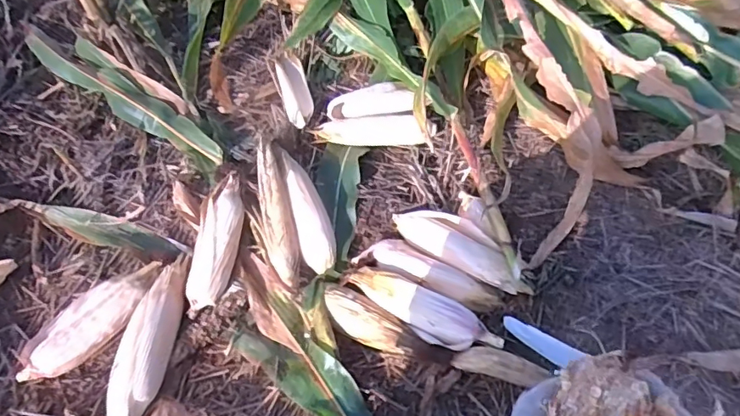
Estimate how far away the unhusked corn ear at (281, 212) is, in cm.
90.5
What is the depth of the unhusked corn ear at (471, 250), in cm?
89.3
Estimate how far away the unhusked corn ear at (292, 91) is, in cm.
109.8
